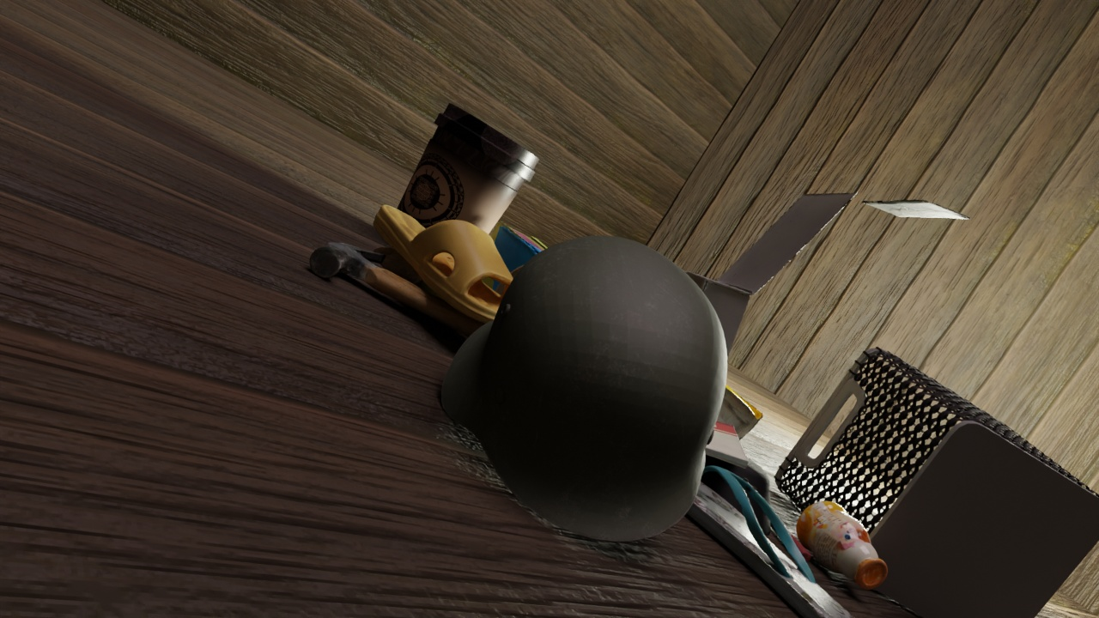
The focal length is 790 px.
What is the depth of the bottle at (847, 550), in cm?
84.8
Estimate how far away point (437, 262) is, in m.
0.841
